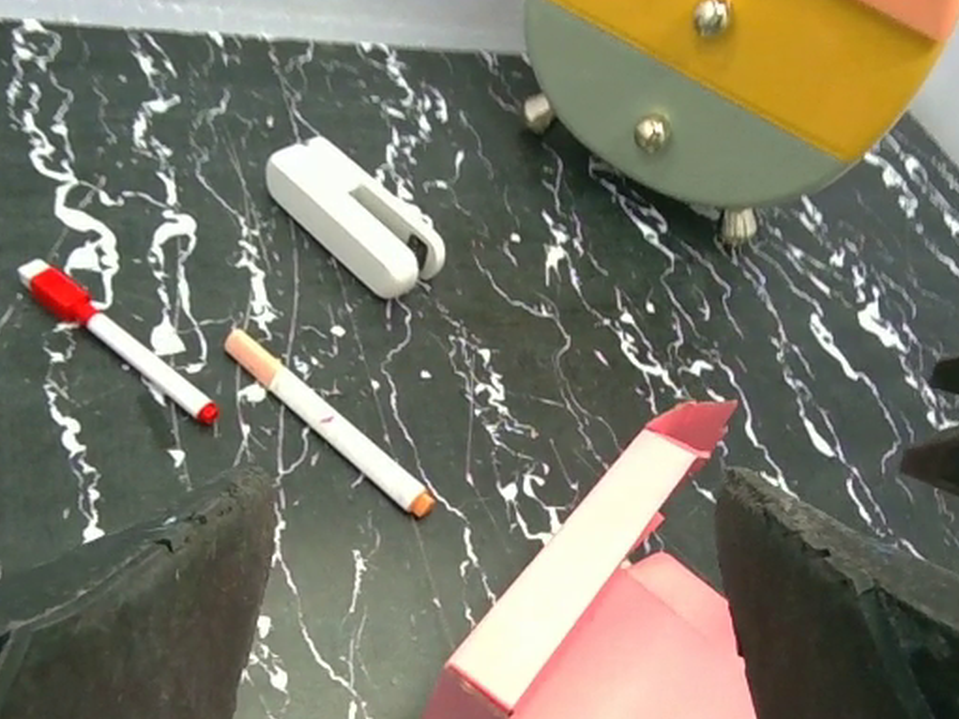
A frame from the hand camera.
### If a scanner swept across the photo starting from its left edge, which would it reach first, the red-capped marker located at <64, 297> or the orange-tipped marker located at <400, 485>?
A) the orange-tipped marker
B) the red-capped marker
B

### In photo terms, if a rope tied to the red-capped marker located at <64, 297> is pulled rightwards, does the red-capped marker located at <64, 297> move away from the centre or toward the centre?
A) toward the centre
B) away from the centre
A

